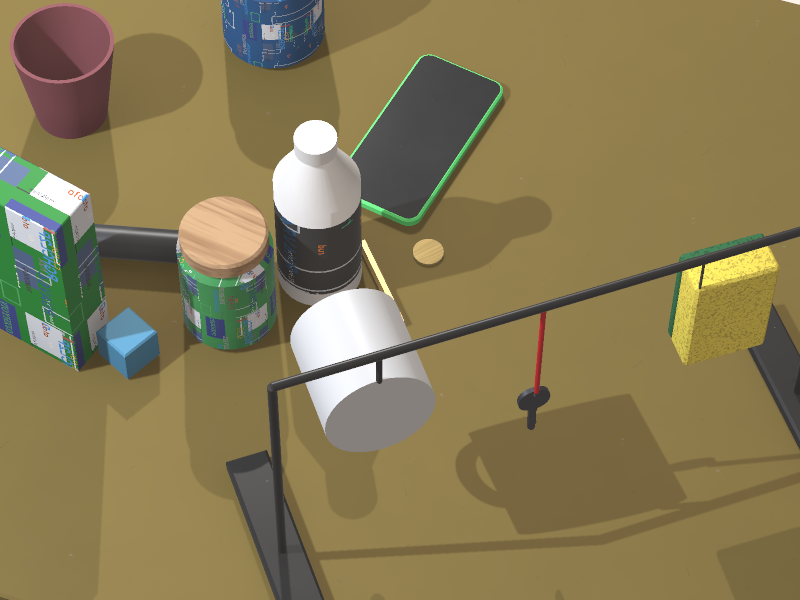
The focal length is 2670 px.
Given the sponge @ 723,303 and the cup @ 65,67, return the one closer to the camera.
the sponge
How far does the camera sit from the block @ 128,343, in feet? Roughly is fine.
6 feet
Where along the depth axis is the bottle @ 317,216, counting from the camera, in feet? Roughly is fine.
6 feet
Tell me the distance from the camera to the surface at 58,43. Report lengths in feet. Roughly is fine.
7 feet
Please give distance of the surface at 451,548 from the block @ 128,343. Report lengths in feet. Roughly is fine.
1 foot
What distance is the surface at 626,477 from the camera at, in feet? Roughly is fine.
6 feet
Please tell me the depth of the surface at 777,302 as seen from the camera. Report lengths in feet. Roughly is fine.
6 feet
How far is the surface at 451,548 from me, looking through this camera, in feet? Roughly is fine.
6 feet
